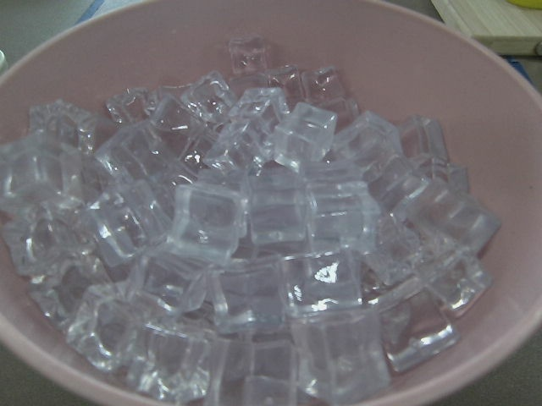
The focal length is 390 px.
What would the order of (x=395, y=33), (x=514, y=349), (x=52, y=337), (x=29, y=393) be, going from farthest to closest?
(x=395, y=33) → (x=29, y=393) → (x=52, y=337) → (x=514, y=349)

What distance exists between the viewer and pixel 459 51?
0.574ft

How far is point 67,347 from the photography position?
0.111 m

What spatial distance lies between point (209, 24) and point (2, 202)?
131mm

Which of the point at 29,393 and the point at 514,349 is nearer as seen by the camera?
the point at 514,349

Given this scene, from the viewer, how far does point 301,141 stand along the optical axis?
188mm

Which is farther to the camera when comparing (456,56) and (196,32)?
(196,32)

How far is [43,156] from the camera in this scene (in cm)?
14.8

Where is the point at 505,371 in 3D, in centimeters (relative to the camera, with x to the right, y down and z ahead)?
(10.6, 7.6, 17.8)

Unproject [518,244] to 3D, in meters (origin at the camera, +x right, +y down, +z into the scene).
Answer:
(0.086, 0.014, 0.136)

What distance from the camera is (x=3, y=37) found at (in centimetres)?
36.3

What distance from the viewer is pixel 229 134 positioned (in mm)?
191

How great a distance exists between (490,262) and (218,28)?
0.558 feet

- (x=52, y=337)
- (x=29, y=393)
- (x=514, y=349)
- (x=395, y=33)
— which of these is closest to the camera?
(x=514, y=349)

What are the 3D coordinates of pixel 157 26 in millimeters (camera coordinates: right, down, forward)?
(-57, -90, 197)

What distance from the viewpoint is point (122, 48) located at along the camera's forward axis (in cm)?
19.1

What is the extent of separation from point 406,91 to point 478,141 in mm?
47

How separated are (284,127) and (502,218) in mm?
101

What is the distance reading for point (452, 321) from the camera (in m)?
0.127

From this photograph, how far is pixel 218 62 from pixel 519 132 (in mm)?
149

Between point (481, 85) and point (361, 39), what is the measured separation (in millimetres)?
66

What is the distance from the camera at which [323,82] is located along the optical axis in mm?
214

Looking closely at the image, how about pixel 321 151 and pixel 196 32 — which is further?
pixel 196 32
